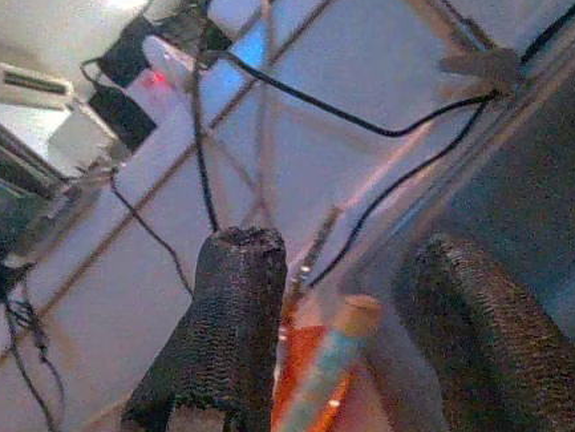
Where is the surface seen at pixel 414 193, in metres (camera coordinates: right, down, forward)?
(0.132, -0.023, 0.550)

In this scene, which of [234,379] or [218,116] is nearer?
[234,379]

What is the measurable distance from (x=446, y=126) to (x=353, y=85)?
0.106m

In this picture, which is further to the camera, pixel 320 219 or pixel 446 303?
pixel 320 219

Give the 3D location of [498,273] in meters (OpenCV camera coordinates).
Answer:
(0.033, 0.009, 0.081)

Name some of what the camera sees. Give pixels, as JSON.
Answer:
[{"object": "thin utensil handle", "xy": [324, 376]}]

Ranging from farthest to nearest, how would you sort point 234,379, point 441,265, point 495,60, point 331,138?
point 331,138
point 495,60
point 441,265
point 234,379

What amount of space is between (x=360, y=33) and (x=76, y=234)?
1.190 ft

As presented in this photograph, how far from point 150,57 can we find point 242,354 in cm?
55.6

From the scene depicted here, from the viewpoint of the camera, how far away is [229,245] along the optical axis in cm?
9.4

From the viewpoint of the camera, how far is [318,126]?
1.837 ft

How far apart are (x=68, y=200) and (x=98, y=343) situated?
17.3 cm

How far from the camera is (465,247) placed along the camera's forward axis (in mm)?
89

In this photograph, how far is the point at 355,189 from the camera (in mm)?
576

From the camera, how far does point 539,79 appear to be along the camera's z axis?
1.643 ft

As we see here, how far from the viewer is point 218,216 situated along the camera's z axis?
0.572 metres

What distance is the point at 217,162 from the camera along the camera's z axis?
0.562 metres

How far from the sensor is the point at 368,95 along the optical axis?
556 mm
